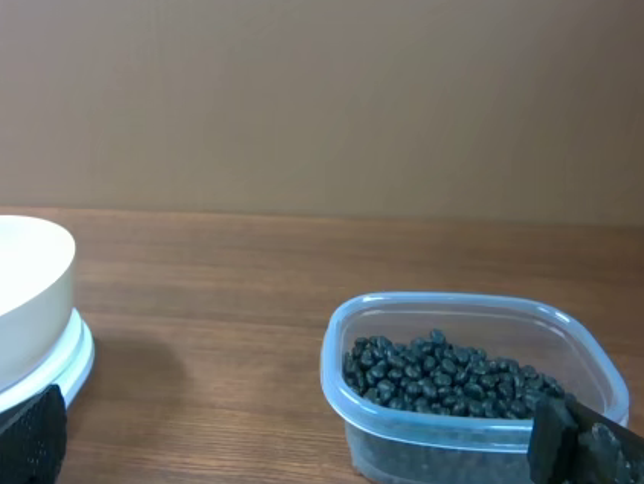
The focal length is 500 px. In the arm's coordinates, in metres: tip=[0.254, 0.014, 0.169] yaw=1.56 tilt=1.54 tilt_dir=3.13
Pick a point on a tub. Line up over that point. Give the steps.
Tub: pixel (434, 446)
Spot straight below the gripper: below the image
Offset right in the image ~ 0.062 m
Offset up in the image ~ 0.099 m
Image right, in the arm's axes = (cos(yaw), sin(yaw)) = (cos(1.56), sin(1.56)) = (0.011, 1.000)
Image up, in the arm's axes = (-sin(yaw), cos(yaw)) = (-1.000, 0.011)
Move = offset right * image right + offset up * image up = 0.062 * (0.011, 1.000) + 0.099 * (-1.000, 0.011) = (-0.098, 0.063) m
Target = tip + move = (0.254, 0.014) + (-0.098, 0.063) = (0.156, 0.077) m
Length of the move = sqrt((-0.098)**2 + 0.063**2) = 0.117 m
Lined up before the move (within 0.02 m)? 0.117 >= 0.02, so no
